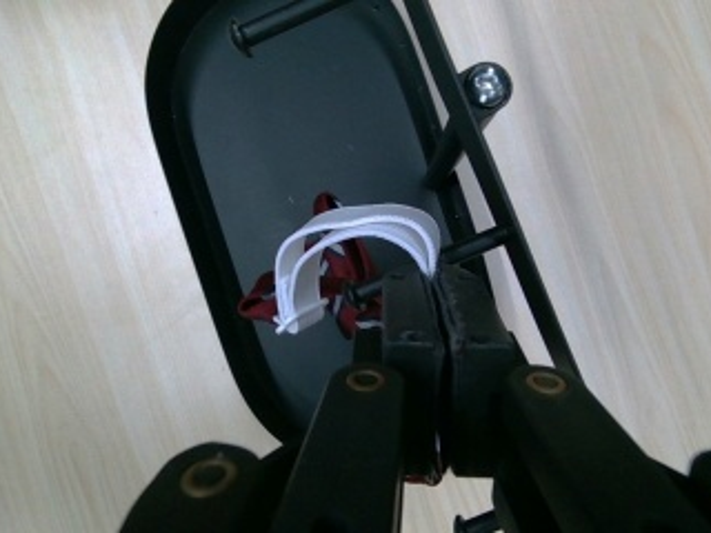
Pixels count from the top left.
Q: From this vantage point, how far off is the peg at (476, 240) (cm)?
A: 9.2
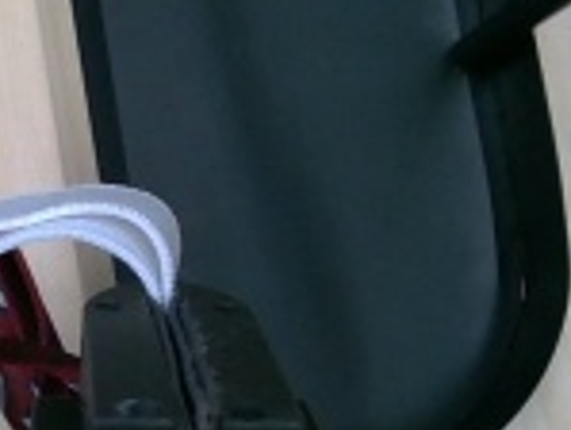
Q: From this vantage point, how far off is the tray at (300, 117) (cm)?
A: 32.8
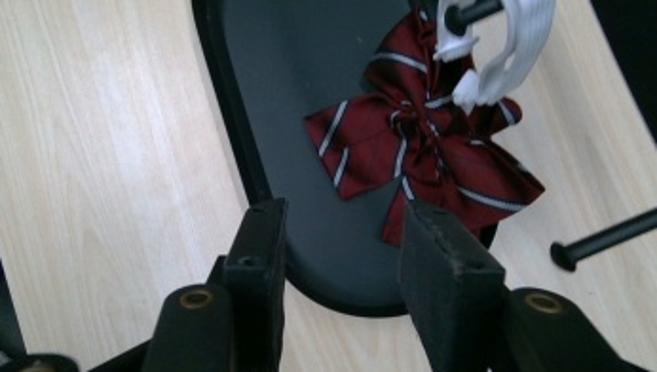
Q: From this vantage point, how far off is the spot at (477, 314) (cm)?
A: 7.3
